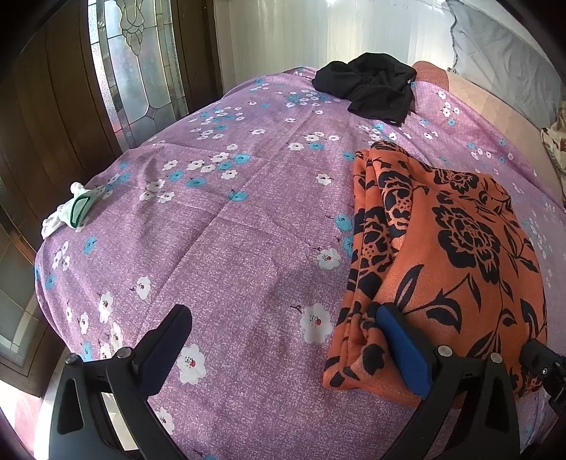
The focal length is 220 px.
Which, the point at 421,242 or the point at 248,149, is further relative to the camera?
the point at 248,149

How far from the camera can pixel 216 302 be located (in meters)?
0.143

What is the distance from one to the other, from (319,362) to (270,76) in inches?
30.23

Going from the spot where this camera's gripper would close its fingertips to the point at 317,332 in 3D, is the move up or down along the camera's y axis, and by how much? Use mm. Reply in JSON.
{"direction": "down", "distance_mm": 22}

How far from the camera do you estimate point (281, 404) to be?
0.333ft

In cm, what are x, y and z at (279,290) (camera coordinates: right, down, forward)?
(-0.2, 3.3, 14.8)

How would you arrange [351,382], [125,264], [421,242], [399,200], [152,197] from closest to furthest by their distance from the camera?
[351,382] → [421,242] → [399,200] → [125,264] → [152,197]

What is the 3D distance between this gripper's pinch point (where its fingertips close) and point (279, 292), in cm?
1.7

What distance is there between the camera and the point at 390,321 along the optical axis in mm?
87

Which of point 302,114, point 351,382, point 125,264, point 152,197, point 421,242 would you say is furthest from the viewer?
point 302,114

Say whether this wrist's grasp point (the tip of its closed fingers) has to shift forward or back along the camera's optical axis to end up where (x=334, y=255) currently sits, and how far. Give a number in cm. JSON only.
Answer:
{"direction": "forward", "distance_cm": 3.6}

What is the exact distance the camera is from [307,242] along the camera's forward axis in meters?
0.175

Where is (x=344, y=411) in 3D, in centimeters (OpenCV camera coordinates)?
(3.6, 10.0, 9.6)

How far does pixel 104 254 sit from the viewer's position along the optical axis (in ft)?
0.557

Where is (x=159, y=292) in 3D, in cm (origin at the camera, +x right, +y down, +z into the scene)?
(-9.6, 3.9, 14.7)

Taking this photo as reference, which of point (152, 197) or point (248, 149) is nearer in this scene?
point (152, 197)

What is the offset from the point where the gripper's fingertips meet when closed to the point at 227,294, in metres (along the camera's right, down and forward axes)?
(-0.039, 0.001, 0.017)

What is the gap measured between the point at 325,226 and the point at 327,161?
118 mm

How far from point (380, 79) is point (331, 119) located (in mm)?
332

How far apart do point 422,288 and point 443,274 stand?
0.017m

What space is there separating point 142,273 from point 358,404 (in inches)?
7.43

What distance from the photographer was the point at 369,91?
384 mm

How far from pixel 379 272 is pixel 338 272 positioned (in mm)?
40

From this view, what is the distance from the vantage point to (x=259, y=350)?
0.403 ft

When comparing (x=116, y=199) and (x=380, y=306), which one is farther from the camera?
(x=116, y=199)

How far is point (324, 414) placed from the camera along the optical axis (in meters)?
0.096

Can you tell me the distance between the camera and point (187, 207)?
20.4 centimetres
